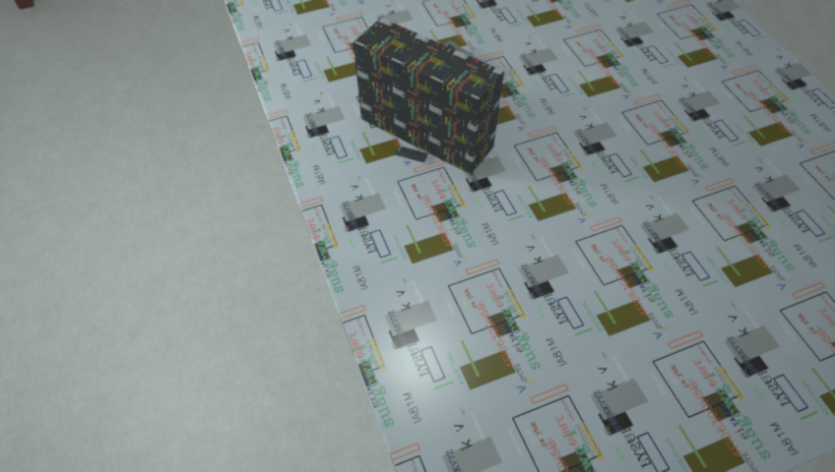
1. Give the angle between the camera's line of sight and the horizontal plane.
56 degrees
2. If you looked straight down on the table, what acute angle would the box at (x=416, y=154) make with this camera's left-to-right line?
20 degrees
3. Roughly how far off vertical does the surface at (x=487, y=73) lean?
90 degrees
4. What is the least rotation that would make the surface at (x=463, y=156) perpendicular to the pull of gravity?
90 degrees
